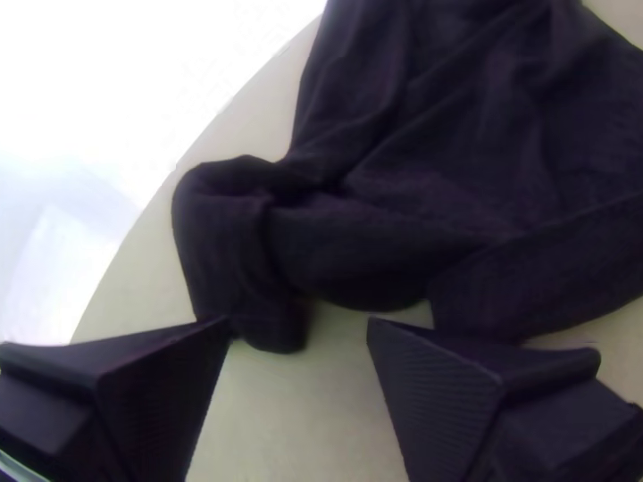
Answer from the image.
> What's the camera's distance to the spot at 300,317, in m?
0.162 metres.
> Does the spot at 550,321 appear closer to the camera than the spot at 82,243 in this picture? Write 1 for yes and 0 for no.
1
> Estimate how far the spot at 171,278 lies from the spot at 550,321 in the physical scene. Report lengths in m.
0.276 metres.
> Distance of the spot at 157,129 relative to the spot at 300,317, in m?
0.443 metres.
